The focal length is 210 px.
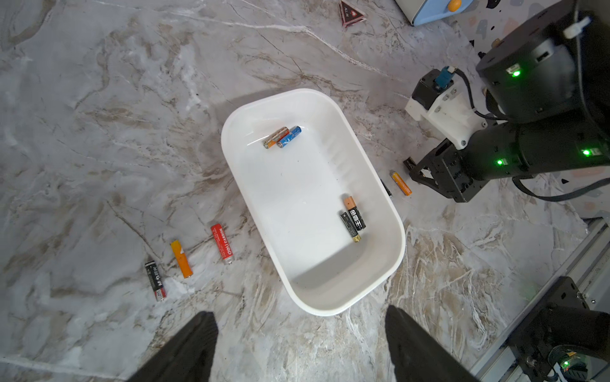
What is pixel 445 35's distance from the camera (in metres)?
0.50

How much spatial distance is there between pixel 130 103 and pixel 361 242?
1.195ft

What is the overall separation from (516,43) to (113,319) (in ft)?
1.44

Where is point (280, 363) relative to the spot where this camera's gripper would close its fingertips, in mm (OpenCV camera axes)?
(-25, 134, 162)

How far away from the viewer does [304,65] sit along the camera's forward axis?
37.3 centimetres

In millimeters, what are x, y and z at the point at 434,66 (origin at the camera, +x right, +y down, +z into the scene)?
(288, -267, 463)

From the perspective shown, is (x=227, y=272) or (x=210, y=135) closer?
(x=227, y=272)

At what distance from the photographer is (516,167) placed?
0.22m

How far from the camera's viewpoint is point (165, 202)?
26.6 centimetres

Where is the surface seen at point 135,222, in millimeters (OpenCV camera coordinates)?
(-196, 26, 253)

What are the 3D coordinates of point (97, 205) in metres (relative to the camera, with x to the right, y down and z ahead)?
(-0.236, 0.007, 0.247)

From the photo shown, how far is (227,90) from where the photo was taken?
0.33 m

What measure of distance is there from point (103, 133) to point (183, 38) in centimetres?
17.8

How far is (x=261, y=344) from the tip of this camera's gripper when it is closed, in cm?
20.2

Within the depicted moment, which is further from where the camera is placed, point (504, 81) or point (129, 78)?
point (129, 78)

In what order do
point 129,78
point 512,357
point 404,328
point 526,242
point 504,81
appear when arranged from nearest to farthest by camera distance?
point 404,328
point 504,81
point 129,78
point 512,357
point 526,242

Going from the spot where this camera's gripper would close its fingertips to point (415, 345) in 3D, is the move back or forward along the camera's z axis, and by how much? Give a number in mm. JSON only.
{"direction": "back", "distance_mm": 25}

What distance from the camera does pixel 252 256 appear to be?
0.911 ft

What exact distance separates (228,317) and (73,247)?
0.18 metres

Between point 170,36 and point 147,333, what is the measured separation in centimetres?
37.6

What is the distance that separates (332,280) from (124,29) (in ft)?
1.46

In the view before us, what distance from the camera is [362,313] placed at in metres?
0.30

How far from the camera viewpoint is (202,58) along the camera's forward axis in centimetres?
32.7

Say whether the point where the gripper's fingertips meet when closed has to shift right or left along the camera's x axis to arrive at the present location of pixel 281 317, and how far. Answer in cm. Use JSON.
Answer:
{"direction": "left", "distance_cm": 2.5}

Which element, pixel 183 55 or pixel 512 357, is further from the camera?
pixel 512 357

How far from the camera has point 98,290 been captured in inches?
9.03

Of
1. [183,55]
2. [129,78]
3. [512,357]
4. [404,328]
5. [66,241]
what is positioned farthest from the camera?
[512,357]
